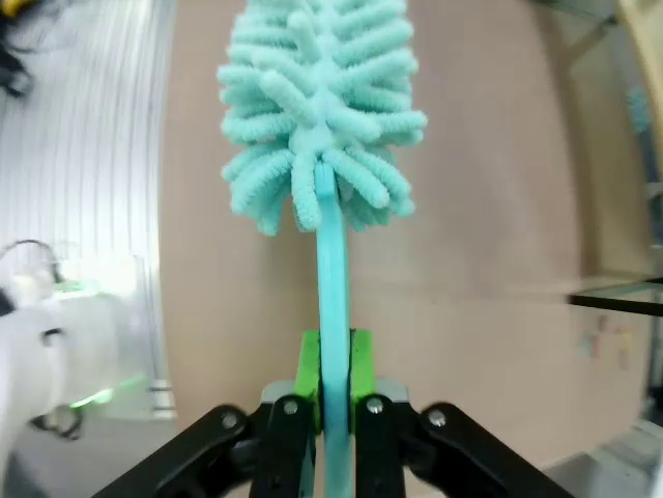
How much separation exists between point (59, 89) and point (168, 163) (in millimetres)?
365

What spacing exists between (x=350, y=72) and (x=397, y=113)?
0.80 inches

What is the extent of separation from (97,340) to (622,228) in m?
0.662

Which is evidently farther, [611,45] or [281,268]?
[611,45]

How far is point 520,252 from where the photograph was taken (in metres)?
0.356

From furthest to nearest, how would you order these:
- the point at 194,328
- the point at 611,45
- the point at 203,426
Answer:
1. the point at 611,45
2. the point at 194,328
3. the point at 203,426

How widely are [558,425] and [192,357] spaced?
418mm

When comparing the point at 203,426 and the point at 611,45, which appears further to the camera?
the point at 611,45

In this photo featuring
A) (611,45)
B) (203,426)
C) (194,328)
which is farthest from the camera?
(611,45)

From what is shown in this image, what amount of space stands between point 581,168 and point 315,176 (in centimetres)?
39.6

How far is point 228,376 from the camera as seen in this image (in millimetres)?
339

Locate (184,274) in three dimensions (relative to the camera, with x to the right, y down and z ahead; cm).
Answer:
(-14.0, 1.7, 34.0)

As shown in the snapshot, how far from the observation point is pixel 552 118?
362 millimetres

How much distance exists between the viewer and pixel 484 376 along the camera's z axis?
1.154 ft

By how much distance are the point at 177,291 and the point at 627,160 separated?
555 mm

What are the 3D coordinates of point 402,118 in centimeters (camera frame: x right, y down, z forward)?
(2.3, -4.4, 11.4)

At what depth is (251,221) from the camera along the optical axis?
13.59 inches

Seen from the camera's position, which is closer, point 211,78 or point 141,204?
point 211,78

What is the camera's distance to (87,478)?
0.505 meters

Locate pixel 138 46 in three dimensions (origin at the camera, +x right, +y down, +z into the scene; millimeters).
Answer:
(-307, -333, 475)

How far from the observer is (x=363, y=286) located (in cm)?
34.8

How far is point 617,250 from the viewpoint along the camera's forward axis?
363mm

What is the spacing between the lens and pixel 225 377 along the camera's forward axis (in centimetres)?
33.9
